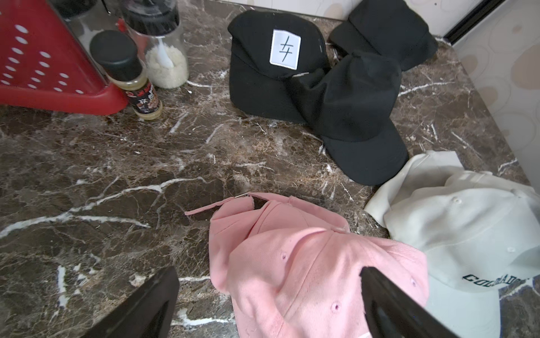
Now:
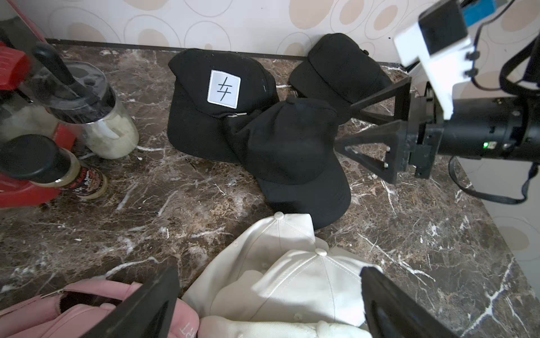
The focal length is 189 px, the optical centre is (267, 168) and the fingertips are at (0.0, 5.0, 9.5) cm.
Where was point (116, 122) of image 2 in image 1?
[172, 51]
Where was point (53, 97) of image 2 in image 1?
[132, 1]
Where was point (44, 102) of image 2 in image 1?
[125, 5]
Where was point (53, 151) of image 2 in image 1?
[133, 47]
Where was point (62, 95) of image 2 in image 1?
[139, 1]
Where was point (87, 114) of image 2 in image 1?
[158, 25]
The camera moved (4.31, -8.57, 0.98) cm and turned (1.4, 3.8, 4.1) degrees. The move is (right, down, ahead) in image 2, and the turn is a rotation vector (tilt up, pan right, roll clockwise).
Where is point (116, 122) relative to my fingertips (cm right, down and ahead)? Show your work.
Match in image 1: (172, 51)
Lens distortion: small, but non-square pixels can throw off triangulation
Depth ~ 24.0 cm
Right of the camera ~ -19.3 cm
Down from the camera ~ -5.5 cm
Offset = (right, down, depth) - fingertips = (-19.3, -5.5, 24.0) - (0.0, 5.0, 9.5) = (-19.3, -10.5, 14.5) cm
Between the fingers? no
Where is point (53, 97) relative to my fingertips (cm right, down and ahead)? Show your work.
Match in image 1: (132, 1)
Lens distortion: small, but non-square pixels can throw off triangulation
Depth ~ 18.8 cm
Right of the camera ~ -21.5 cm
Down from the camera ~ -6.7 cm
Offset = (right, down, depth) - fingertips = (-21.5, -6.7, 18.8) - (0.0, 5.0, 9.5) = (-21.5, -11.7, 9.3) cm
Between the fingers? no
